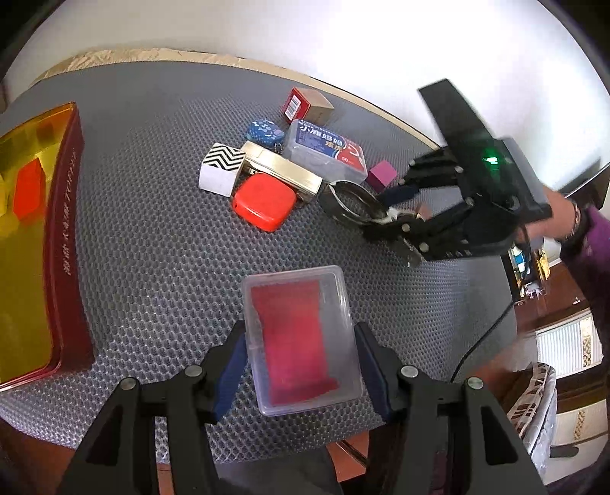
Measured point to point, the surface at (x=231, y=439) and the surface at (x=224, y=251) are 0.138 m apart.
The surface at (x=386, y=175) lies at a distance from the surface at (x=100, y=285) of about 0.331 m.
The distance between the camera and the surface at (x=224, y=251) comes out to 0.171 m.
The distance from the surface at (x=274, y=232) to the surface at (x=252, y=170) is 0.063 m.
